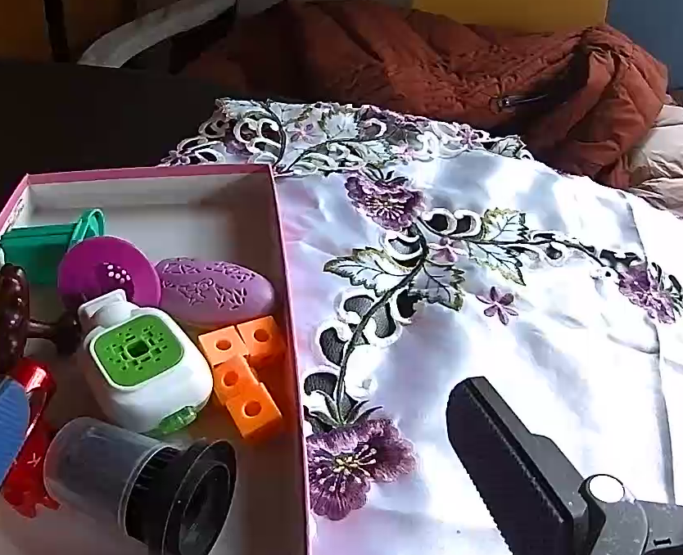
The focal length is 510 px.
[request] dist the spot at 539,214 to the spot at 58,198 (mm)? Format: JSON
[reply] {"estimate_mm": 383}
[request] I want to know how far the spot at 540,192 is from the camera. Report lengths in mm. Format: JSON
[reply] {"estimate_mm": 423}
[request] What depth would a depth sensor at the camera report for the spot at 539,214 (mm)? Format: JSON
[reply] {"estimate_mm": 399}
